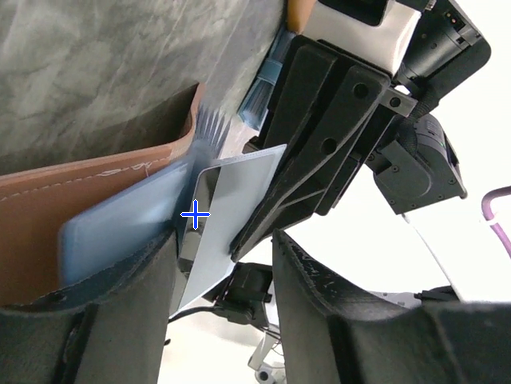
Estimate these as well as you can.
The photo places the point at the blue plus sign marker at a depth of 14.3 cm.
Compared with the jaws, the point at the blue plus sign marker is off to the left.
